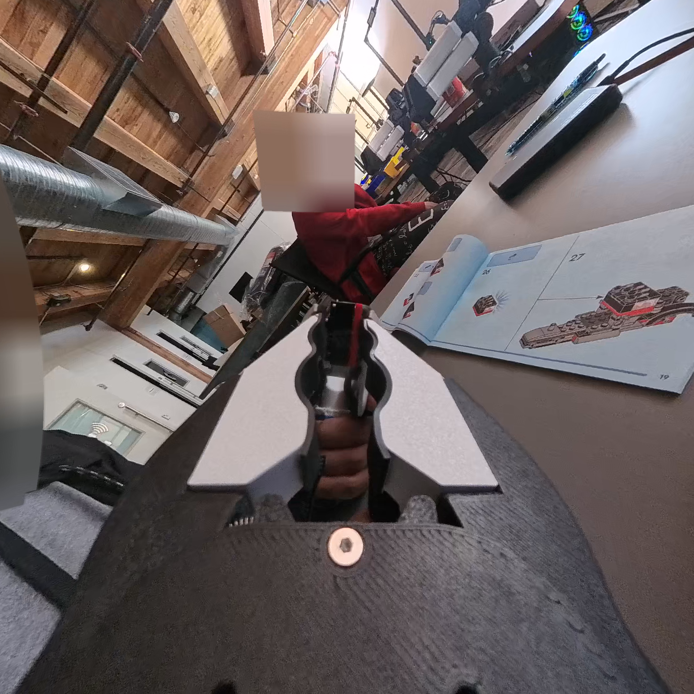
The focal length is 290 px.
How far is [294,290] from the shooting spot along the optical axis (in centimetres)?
174.0

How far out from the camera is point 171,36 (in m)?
2.840

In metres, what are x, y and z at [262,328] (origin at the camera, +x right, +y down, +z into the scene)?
(-0.526, -0.114, 1.822)

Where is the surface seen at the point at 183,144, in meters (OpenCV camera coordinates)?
(-2.517, -3.130, 4.491)

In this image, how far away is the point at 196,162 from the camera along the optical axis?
16.236 ft

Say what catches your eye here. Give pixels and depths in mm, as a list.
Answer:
- small ceiling lamp (85, 267): 4364 mm

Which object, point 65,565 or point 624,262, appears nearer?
point 624,262

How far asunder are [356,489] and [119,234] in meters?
3.770

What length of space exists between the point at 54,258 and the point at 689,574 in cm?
544.6

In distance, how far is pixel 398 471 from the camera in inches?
2.74

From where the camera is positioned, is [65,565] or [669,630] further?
[65,565]

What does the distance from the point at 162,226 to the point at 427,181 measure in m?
3.211

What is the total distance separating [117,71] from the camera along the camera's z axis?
233.6cm

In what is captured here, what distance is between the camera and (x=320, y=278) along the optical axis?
4.778ft

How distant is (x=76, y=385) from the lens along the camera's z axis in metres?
3.637

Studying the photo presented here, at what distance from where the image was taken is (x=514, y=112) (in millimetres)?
3385

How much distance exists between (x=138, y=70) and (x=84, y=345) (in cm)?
366.4

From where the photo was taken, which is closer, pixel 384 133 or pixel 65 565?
pixel 65 565
